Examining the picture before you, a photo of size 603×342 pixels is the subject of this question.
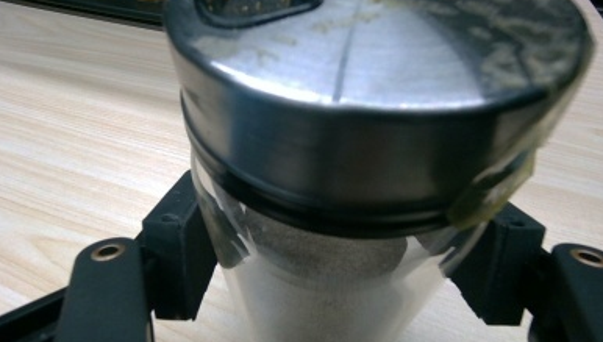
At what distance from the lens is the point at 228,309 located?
0.509 ft

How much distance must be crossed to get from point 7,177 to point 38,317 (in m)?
0.189

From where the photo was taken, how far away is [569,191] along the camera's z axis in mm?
206

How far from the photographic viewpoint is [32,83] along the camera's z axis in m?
0.264

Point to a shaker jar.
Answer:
(367,156)

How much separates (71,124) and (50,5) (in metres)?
0.227

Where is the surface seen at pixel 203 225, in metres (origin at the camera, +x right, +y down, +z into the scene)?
(-0.023, 0.013, 0.079)

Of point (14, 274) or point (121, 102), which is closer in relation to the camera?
point (14, 274)

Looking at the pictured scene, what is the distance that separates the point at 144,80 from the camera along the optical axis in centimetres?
27.4

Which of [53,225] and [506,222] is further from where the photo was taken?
[53,225]

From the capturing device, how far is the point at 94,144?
8.68 inches

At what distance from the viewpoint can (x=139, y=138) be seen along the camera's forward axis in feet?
0.742

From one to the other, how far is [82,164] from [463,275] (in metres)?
0.218

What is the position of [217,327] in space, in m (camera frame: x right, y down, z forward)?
(-0.037, 0.070, 0.151)

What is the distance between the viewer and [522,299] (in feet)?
0.244

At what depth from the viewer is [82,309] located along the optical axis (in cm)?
5.2

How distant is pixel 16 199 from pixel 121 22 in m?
0.228

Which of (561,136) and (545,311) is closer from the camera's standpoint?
(545,311)
